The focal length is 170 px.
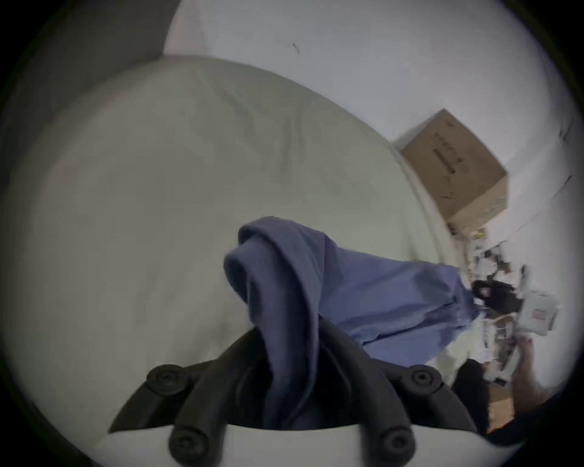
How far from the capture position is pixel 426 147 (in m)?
0.828

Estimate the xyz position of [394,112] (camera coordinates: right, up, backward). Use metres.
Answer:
(0.587, 0.699, -0.718)

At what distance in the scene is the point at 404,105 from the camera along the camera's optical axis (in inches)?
25.95

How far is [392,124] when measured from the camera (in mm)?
788

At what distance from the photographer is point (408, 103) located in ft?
2.111

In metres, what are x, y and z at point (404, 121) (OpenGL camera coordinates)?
(0.674, 0.682, -0.752)

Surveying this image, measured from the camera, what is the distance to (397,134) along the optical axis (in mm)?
843

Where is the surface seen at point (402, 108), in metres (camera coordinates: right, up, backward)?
(0.633, 0.723, -0.678)

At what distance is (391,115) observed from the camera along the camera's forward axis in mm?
737

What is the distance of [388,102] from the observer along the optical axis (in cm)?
66.7

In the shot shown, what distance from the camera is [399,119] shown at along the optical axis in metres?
0.746

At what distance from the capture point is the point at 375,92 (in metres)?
0.632
